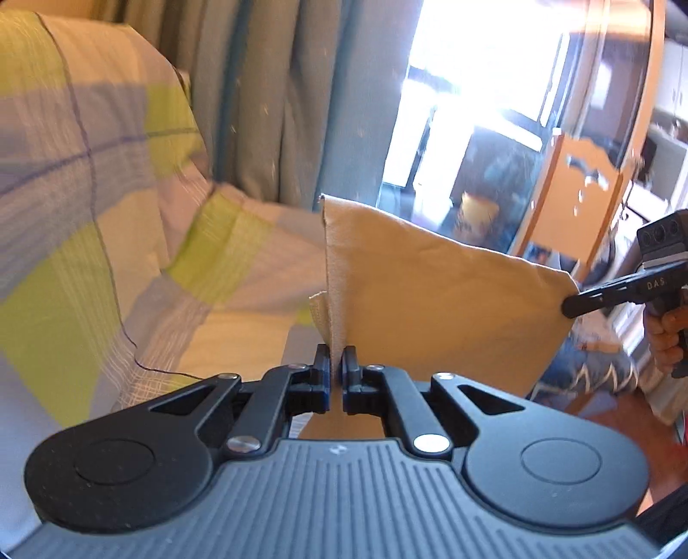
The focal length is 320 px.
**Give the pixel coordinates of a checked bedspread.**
(108, 224)

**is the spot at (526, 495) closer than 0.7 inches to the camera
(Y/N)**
N.

